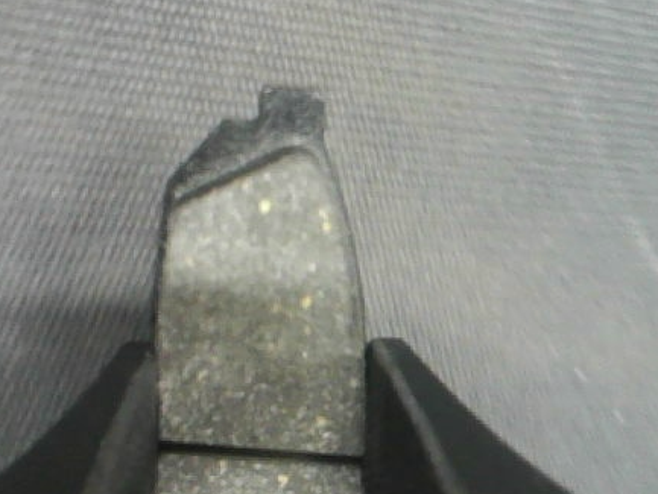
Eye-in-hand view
[INFO] depth at the point at (564,88): 17 cm
[INFO] nearer of the point at (389,402) and the point at (423,318): the point at (389,402)
[INFO] the point at (517,385) distance from viewpoint: 17 cm
[INFO] the point at (151,11) distance from lens: 13 cm
